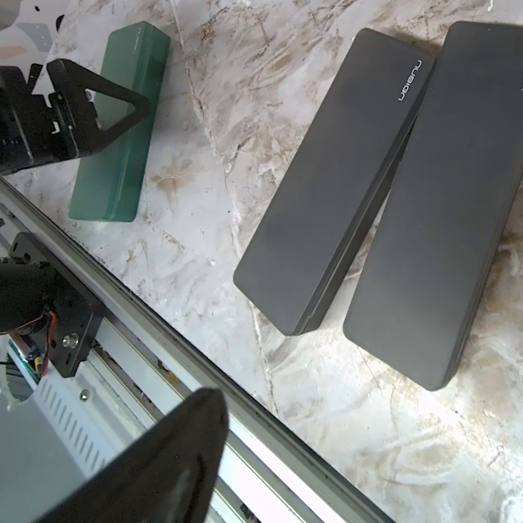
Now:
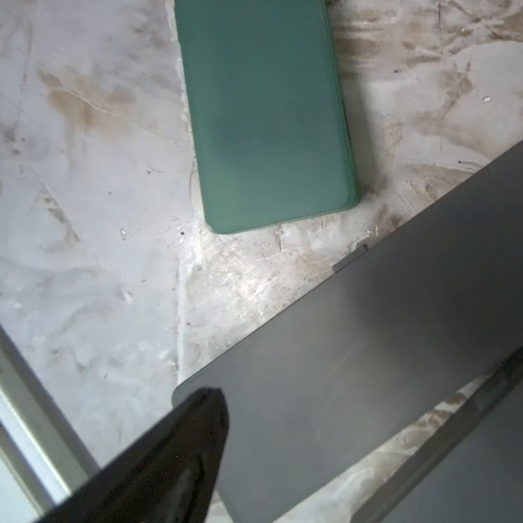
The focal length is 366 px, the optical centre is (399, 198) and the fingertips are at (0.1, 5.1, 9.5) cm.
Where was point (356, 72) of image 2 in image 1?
[284, 75]
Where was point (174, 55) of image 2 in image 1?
[203, 128]
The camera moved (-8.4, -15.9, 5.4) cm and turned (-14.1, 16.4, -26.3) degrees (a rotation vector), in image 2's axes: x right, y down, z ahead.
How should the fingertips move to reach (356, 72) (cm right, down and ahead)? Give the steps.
Match in image 1: (284, 75)
Lens distortion: small
Without the rotation = (284, 75) rotated by (14.1, -16.4, 26.3) degrees = (244, -140)
Disparity in y = -140 - 72 = -212 px
Pixels from centre = -140 - 198 = -338 px
Depth = (focal length · move down - pixels from centre · move ahead) / disparity = (366 · (-15.9) - (-338) · 5.4) / (-212) = (-5819.4 - (-1825.2)) / (-212) = -3994.2 / (-212) = 18.8 cm
Right of the camera ≈ -2.2 cm
Down from the camera ≈ -6.0 cm
Offset = (right, down, depth) - fingertips = (-2.2, -6.0, 18.8) - (0.1, 5.1, 9.5) = (-2.3, -11.1, 9.3) cm
Between the fingers? no
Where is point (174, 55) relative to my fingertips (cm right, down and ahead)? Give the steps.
Match in image 1: (203, 128)
Lens distortion: small
Without the rotation = (203, 128) rotated by (14.1, -16.4, 26.3) degrees = (104, -143)
Disparity in y = -143 - 55 = -198 px
Pixels from centre = -143 - 198 = -341 px
Depth = (focal length · move down - pixels from centre · move ahead) / disparity = (366 · (-15.9) - (-341) · 5.4) / (-198) = (-5819.4 - (-1841.4)) / (-198) = -3978 / (-198) = 20.1 cm
Right of the camera ≈ -12.4 cm
Down from the camera ≈ -7.3 cm
Offset = (right, down, depth) - fingertips = (-12.4, -7.3, 20.1) - (0.1, 5.1, 9.5) = (-12.5, -12.4, 10.6) cm
Between the fingers? no
